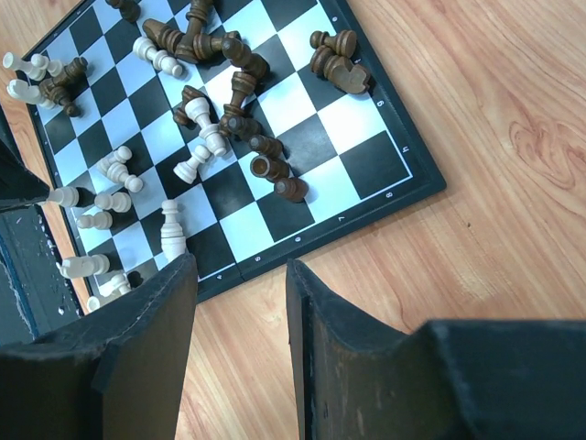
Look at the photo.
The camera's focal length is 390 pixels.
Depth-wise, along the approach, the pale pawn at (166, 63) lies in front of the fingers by 18.8 cm.
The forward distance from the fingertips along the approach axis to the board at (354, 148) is 10.6 cm.
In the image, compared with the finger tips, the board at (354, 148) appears higher.
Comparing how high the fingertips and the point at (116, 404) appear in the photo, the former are higher.
